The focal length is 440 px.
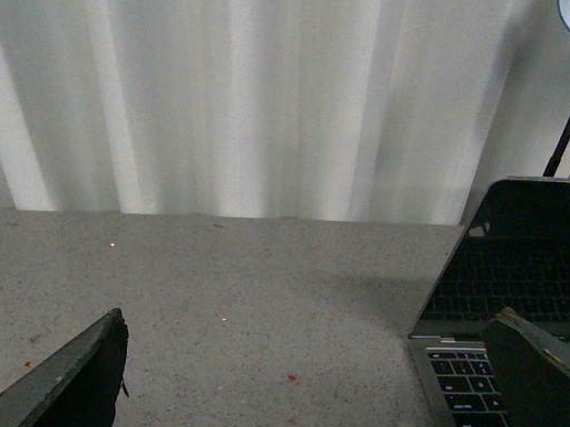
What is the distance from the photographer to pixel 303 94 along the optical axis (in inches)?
22.07

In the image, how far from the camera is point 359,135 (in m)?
0.57

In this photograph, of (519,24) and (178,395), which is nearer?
(178,395)

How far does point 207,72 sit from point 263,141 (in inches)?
4.34

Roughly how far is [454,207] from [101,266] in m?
0.48

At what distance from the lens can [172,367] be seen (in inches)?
15.22

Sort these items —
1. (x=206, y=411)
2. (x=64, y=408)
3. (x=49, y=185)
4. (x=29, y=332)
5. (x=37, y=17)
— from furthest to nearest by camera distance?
(x=49, y=185), (x=37, y=17), (x=29, y=332), (x=206, y=411), (x=64, y=408)

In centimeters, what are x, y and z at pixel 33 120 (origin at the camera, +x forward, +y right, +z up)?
(55.3, -32.1, 11.9)

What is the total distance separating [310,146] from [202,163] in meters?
0.15

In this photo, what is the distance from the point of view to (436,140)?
588 millimetres

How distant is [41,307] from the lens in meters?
0.44

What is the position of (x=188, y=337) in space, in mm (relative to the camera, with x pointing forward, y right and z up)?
(422, -94, -121)

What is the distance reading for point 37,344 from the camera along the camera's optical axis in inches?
15.66

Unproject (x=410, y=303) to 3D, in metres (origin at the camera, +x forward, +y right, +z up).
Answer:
(0.491, 0.139, -0.101)

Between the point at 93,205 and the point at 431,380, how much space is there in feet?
1.66

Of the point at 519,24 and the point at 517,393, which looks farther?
the point at 519,24

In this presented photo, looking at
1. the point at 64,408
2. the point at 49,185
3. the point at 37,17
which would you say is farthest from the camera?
the point at 49,185

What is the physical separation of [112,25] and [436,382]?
49.8 centimetres

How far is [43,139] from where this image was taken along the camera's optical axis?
570 millimetres

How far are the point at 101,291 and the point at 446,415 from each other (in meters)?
0.36

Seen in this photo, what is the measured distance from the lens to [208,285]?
1.619ft

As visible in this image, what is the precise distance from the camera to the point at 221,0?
491mm

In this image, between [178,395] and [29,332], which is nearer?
[178,395]
